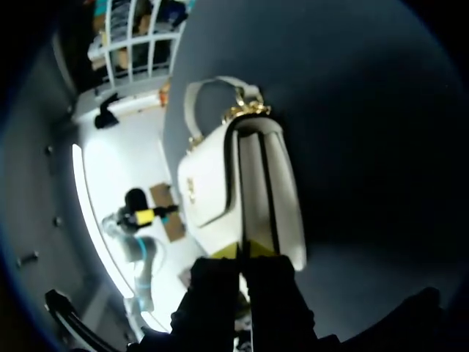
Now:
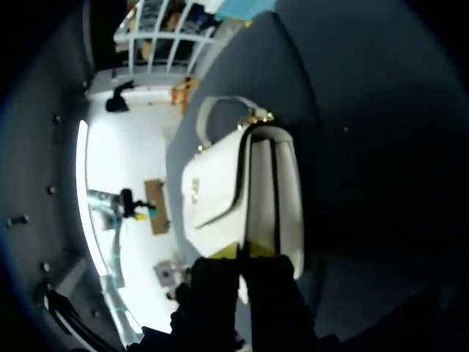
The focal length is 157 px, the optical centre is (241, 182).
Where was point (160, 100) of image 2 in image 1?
[149, 105]
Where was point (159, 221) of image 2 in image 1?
[174, 227]
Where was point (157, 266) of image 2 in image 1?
[181, 274]
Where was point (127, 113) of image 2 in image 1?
[117, 125]
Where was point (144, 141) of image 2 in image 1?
[141, 148]
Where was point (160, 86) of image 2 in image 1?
[146, 92]
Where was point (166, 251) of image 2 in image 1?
[189, 256]
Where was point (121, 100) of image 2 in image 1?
[109, 114]
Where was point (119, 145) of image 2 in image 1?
[116, 159]
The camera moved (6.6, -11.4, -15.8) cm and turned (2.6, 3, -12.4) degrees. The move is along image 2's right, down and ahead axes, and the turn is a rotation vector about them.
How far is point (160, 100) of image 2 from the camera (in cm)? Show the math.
In image 1: (149, 105)
Lens distortion: too large to triangulate
Estimated depth: about 257.8 cm
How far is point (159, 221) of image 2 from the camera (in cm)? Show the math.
In image 1: (174, 227)
Lens distortion: too large to triangulate
Estimated depth: about 214.3 cm
